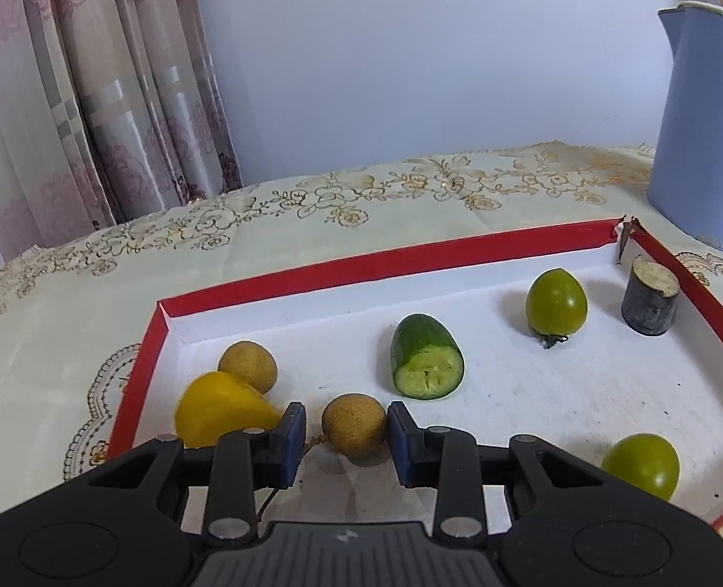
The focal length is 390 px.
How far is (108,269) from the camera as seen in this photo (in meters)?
0.32

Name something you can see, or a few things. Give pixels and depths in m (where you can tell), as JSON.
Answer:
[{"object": "dark cylindrical stub", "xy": [649, 302], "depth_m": 0.179}, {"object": "embroidered table", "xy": [58, 304], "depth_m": 0.290}, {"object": "red-walled tray", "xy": [386, 265], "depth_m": 0.227}, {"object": "blue kettle", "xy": [714, 130]}, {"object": "small round brown fruit", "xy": [355, 427], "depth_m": 0.134}, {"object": "green tomato", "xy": [555, 304], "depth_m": 0.184}]

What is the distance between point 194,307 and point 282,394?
0.08 meters

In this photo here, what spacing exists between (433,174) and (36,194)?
64.4cm

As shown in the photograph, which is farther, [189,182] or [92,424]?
[189,182]

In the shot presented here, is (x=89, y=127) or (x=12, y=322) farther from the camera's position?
(x=89, y=127)

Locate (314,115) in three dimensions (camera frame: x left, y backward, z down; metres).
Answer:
(0.123, -0.994, -0.484)

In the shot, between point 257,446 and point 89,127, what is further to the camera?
point 89,127

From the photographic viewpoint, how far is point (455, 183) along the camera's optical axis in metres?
0.37

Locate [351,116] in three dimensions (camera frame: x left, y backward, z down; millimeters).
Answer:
(24, -979, -472)

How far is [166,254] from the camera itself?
1.070 feet

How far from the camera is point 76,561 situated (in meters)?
0.04

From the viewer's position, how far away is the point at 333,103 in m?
0.96

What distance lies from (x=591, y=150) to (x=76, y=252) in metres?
0.66

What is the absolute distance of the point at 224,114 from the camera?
1.02m

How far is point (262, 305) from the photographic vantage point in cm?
22.5

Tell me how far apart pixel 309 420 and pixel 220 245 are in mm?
201

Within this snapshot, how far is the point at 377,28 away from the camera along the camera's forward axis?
0.82m
